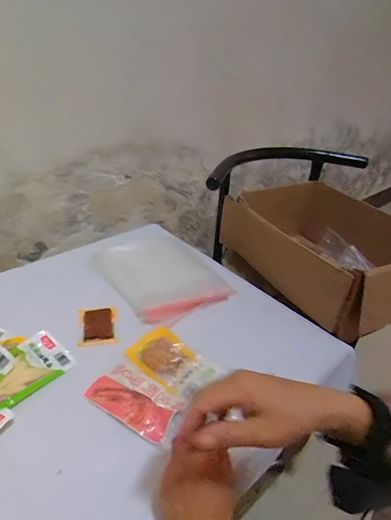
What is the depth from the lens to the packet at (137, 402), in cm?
51.2
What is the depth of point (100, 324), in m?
0.626
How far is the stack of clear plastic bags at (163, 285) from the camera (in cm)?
75.5
